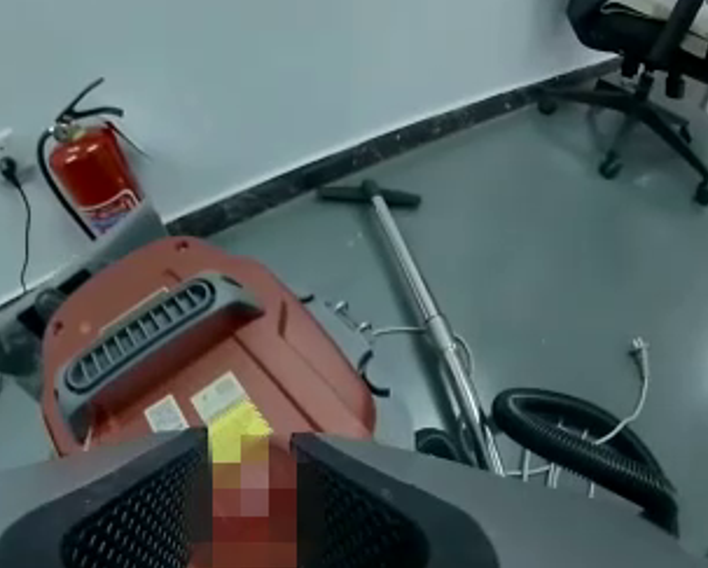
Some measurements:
The vector from the spot at pixel <316, 136> to the vacuum at pixel <171, 335> has a length of 78.4cm.
Along the camera's viewing axis, the vacuum at pixel <171, 335> is 17.5cm out.
Looking at the spot at pixel <536, 218> and the spot at pixel <442, 291>, what sits nearer the lens is the spot at pixel <442, 291>.
Of the spot at pixel <120, 99> and the spot at pixel <328, 284>, the one farther from the camera is the spot at pixel <328, 284>.
Between the spot at pixel <316, 136> and the spot at pixel <17, 129>, the lens is nearest to the spot at pixel <17, 129>.
The distance from the camera to the spot at pixel <101, 281> is 23.0cm.
